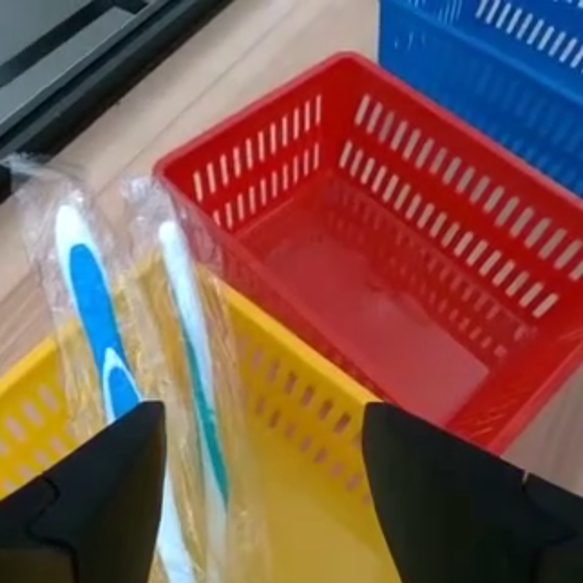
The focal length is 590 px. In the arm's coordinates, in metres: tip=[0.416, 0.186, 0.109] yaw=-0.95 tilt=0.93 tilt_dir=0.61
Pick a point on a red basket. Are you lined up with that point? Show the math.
Red basket: pixel (433, 263)
Spot straight below the gripper: (245, 544)
Error right in the picture ≈ 0.090 m
Error up in the picture ≈ 0.129 m
Picture right, in the arm's axes = (cos(yaw), sin(yaw)) = (cos(-0.95), sin(-0.95)) = (0.582, -0.813)
Picture up, in the arm's axes = (-sin(yaw), cos(yaw)) = (0.813, 0.582)
Move = error right × picture right + error up × picture up = 0.090 × (0.582, -0.813) + 0.129 × (0.813, 0.582) = (0.157, 0.002) m
New position = tip + move = (0.416, 0.186) + (0.157, 0.002) = (0.573, 0.188) m
Distance to move = √(0.157² + 0.002²) = 0.157 m
Lined up (within 0.02 m)? 0.157 ≥ 0.02, so no
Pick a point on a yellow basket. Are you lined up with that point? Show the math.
Yellow basket: pixel (2, 440)
Spot straight below the gripper: (245, 544)
Error right in the picture ≈ -0.077 m
Error up in the picture ≈ 0.029 m
Picture right, in the arm's axes = (cos(yaw), sin(yaw)) = (cos(-0.95), sin(-0.95)) = (0.582, -0.813)
Picture up, in the arm's axes = (-sin(yaw), cos(yaw)) = (0.813, 0.582)
Move = error right × picture right + error up × picture up = -0.077 × (0.582, -0.813) + 0.029 × (0.813, 0.582) = (-0.021, 0.079) m
New position = tip + move = (0.416, 0.186) + (-0.021, 0.079) = (0.395, 0.265) m
Distance to move = √((-0.021)² + 0.079²) = 0.082 m
Lined up (within 0.02 m)? 0.082 ≥ 0.02, so no
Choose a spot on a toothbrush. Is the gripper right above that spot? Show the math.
Toothbrush: pixel (87, 292)
Spot straight below the gripper: (245, 544)
Error right in the picture ≈ -0.050 m
Error up in the picture ≈ 0.066 m
Picture right, in the arm's axes = (cos(yaw), sin(yaw)) = (cos(-0.95), sin(-0.95)) = (0.582, -0.813)
Picture up, in the arm's axes = (-sin(yaw), cos(yaw)) = (0.813, 0.582)
Move = error right × picture right + error up × picture up = -0.050 × (0.582, -0.813) + 0.066 × (0.813, 0.582) = (0.025, 0.079) m
New position = tip + move = (0.416, 0.186) + (0.025, 0.079) = (0.441, 0.265) m
Distance to move = √(0.025² + 0.079²) = 0.083 m
Lined up (within 0.02 m)? 0.083 ≥ 0.02, so no
